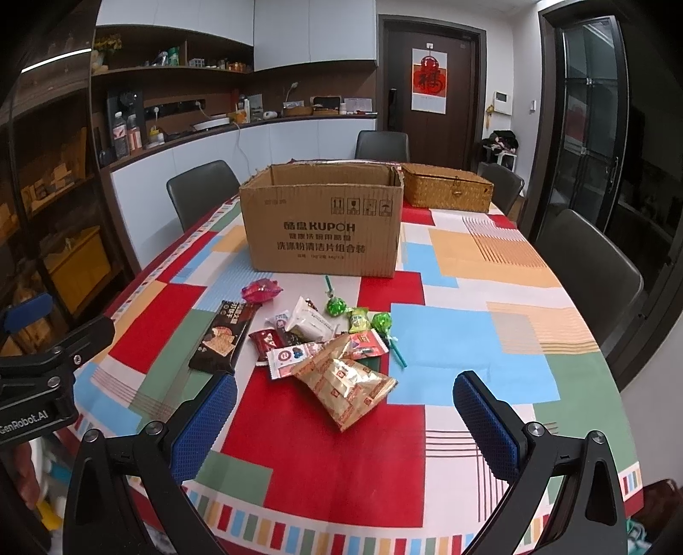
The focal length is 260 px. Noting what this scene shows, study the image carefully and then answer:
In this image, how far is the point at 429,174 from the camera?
619 millimetres

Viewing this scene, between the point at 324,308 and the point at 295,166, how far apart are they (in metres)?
0.274

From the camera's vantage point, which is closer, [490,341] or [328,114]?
[490,341]

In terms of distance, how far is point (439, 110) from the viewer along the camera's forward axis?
193.0 centimetres

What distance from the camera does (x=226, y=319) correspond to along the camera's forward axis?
1.048 ft

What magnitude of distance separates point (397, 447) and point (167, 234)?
130.6cm

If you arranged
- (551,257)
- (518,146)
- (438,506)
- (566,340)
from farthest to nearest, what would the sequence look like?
(518,146)
(551,257)
(566,340)
(438,506)

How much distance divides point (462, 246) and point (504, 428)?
1.620 ft

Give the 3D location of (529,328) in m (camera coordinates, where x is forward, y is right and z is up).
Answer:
(0.319, 0.273, -0.050)

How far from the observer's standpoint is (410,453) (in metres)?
0.203

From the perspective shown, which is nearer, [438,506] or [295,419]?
[438,506]

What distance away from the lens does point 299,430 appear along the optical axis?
0.734 feet

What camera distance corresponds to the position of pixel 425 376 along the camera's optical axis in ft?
0.887

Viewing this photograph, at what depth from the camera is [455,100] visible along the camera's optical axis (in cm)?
182.8

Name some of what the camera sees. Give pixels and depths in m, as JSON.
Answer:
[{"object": "small green pouch", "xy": [360, 320], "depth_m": 0.324}, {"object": "worktop", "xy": [448, 333], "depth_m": 0.319}, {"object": "small pink wrapped sweet", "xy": [261, 291], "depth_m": 0.336}, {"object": "open cardboard box", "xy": [322, 226], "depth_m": 0.360}, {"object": "large tan crinkled bag", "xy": [348, 384], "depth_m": 0.221}, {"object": "lidded wicker basket", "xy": [446, 192], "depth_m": 0.641}]

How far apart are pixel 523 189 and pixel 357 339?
2131 mm

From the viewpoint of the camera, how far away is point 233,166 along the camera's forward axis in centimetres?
149.1

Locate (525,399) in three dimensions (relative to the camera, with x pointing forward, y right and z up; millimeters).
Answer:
(233, 206, -121)
